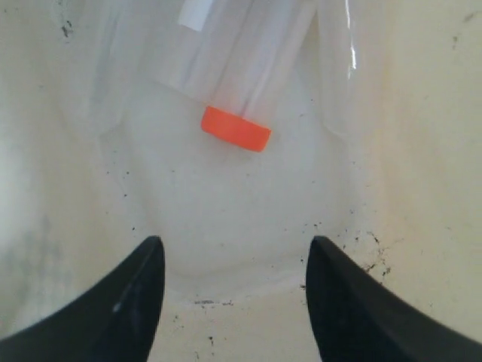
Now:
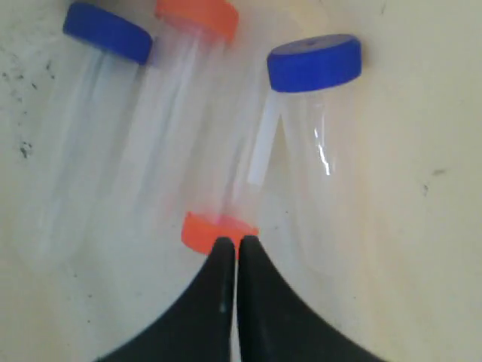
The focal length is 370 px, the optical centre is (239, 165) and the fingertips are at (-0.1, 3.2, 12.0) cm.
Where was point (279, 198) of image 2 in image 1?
[306, 86]
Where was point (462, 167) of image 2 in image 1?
out of view
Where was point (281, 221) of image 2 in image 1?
[306, 109]
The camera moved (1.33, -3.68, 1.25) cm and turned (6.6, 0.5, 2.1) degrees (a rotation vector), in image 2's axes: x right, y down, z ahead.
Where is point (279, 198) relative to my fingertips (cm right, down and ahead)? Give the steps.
Same point in image 1: (306, 86)
Lens distortion: small
Without the rotation = (306, 86) rotated by (-6.6, -0.5, -2.1) degrees = (299, 127)
Disparity in y = 127 - 198 = -71 px
Pixels from centre = 127 - 165 = -38 px
Depth = (focal length * move down - pixels from centre * move ahead) / disparity = (370 * (-3.68) - (-38) * 1.25) / (-71) = (-1361.6 - (-47.5)) / (-71) = -1314.1 / (-71) = 18.5 cm
Right of the camera = (x - centre x) * depth / focal length = (279 - 239) * 18.5 / 370 = 2.0 cm
Down from the camera = (y - centre y) * depth / focal length = (198 - 165) * 18.5 / 370 = 1.6 cm
Offset = (right, down, depth) - fingertips = (2.0, 1.6, 18.5) - (-0.1, 3.2, 12.0) = (2.1, -1.6, 6.5) cm
Between the fingers? no
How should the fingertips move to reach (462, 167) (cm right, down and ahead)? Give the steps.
Same point in image 1: out of view, so can't triangulate
Depth by eye: about 19.6 cm
Right of the camera = (x - centre x) * depth / focal length = (462 - 239) * 19.6 / 370 = 11.8 cm
Down from the camera = (y - centre y) * depth / focal length = (167 - 165) * 19.6 / 370 = 0.1 cm
Offset = (right, down, depth) - fingertips = (11.8, 0.1, 19.6) - (-0.1, 3.2, 12.0) = (11.9, -3.1, 7.6) cm
Between the fingers? no
